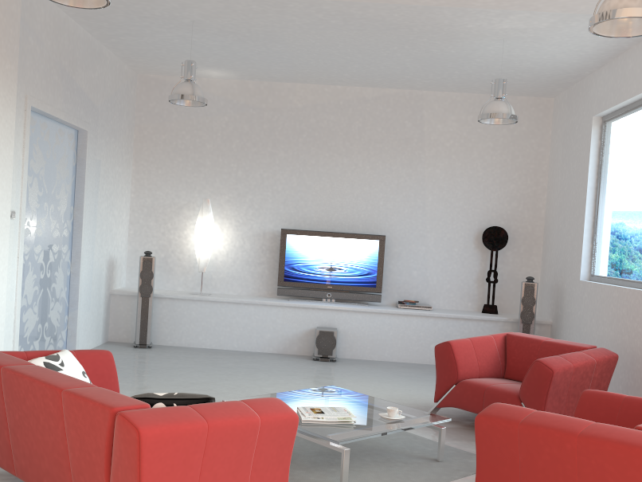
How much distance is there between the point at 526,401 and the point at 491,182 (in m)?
4.58

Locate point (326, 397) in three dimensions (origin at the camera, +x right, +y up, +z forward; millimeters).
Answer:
(38, -1163, 5203)

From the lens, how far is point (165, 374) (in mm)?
7082

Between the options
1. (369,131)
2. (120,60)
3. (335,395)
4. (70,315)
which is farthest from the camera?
(369,131)

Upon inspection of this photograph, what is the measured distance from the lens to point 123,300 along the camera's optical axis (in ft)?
29.0

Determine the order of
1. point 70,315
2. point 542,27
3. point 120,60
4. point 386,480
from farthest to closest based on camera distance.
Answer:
point 120,60 > point 70,315 > point 542,27 > point 386,480

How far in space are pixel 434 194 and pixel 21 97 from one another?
528 centimetres

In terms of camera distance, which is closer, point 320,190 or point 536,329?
point 536,329

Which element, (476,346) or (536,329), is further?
(536,329)

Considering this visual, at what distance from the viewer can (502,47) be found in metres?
7.18

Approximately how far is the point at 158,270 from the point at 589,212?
17.8 ft

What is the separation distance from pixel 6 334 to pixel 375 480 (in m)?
3.56

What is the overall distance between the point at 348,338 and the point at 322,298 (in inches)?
26.8

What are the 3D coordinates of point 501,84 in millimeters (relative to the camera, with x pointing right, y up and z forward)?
(1718, 1494, 6818)

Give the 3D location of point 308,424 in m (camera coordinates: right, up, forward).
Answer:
(-0.08, -1.16, 4.42)

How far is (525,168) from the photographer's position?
9351mm

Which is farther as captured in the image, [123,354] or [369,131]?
[369,131]

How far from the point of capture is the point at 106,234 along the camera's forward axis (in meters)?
8.53

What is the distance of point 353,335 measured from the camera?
8796 millimetres

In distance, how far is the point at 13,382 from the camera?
3346 millimetres

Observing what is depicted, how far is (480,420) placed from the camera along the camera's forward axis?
3.55 meters

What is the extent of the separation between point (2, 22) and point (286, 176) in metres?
4.63

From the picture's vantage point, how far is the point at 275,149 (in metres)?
9.41
